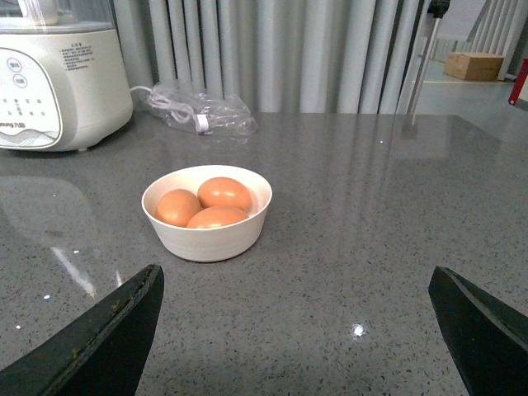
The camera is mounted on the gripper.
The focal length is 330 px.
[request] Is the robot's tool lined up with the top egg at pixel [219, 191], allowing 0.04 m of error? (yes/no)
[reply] No.
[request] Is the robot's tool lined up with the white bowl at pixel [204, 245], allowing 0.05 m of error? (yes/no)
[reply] No.
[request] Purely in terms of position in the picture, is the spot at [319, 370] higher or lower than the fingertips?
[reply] Lower.
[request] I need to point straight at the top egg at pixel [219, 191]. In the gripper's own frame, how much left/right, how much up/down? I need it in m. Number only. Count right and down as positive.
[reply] -0.054, 0.086
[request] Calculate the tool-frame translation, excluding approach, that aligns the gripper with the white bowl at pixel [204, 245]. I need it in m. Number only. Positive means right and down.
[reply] -0.058, 0.096
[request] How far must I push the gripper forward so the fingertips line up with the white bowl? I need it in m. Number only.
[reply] 0.140
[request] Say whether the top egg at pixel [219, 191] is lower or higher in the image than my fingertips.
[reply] Higher.
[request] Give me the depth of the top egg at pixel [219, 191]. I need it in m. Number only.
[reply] 0.328
